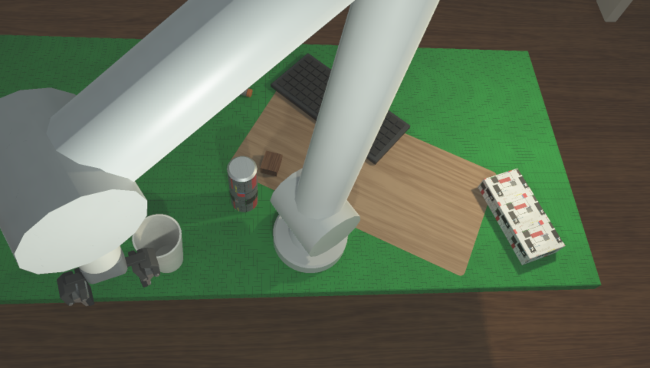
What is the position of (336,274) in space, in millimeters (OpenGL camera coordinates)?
(23, -171, -978)

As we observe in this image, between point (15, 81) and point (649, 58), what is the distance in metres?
2.357

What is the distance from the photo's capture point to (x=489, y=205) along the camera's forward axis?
107.7cm

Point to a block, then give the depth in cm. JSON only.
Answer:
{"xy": [270, 163], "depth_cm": 105.4}

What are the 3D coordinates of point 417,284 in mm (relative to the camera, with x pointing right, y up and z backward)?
(177, -193, -984)

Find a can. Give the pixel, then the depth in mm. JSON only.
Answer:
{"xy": [243, 183], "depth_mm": 910}

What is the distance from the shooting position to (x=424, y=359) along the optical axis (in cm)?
151.2

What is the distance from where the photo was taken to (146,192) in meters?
1.017

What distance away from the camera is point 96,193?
0.394 metres

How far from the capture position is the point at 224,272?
0.957 meters

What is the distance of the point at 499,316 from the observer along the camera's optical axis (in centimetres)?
159.8

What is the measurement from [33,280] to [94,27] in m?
1.366

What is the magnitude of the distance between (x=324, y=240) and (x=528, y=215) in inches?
17.85

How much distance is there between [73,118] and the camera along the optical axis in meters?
0.403

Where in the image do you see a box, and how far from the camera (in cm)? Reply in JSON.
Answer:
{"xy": [520, 216], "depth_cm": 103.5}

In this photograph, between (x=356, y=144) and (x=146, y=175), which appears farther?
(x=146, y=175)

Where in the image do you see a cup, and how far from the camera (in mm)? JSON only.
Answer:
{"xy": [162, 240], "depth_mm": 946}

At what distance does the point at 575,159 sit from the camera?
1.915 m

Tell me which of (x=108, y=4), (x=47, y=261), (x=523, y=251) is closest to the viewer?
(x=47, y=261)

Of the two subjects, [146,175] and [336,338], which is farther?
[336,338]

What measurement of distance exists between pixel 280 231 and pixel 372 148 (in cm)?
28.2
